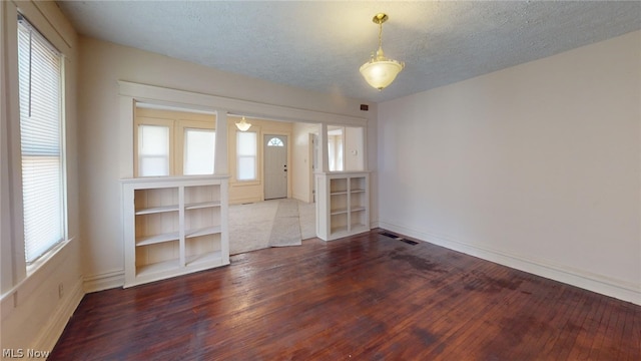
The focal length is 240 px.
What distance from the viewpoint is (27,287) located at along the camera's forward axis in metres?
1.49

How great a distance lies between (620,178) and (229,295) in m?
4.13

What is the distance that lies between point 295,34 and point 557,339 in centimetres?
341

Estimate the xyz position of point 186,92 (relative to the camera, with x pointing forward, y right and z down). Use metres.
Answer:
(3.00, -1.65, -1.08)

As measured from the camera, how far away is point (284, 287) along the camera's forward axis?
8.79 ft

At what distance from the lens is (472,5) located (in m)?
1.94

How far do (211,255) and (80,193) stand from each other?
154cm

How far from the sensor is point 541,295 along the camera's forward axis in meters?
2.51

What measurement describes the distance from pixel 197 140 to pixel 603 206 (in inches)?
287

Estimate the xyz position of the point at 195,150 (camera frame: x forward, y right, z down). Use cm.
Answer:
(620, -318, -75)

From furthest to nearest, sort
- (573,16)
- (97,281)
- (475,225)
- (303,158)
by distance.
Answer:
1. (303,158)
2. (475,225)
3. (97,281)
4. (573,16)

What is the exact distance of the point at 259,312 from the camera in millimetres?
2232

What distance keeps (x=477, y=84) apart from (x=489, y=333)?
10.3ft

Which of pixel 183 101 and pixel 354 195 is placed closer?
pixel 183 101

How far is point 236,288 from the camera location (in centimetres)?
266

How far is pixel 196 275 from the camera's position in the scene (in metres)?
2.96

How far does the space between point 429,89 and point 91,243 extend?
4.98 meters

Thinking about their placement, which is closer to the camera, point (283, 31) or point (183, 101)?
point (283, 31)

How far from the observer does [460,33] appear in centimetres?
235

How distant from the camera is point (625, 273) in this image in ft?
7.92

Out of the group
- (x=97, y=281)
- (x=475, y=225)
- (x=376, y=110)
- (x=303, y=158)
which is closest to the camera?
(x=97, y=281)

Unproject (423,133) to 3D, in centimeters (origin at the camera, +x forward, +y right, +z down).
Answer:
(424, 179, -81)
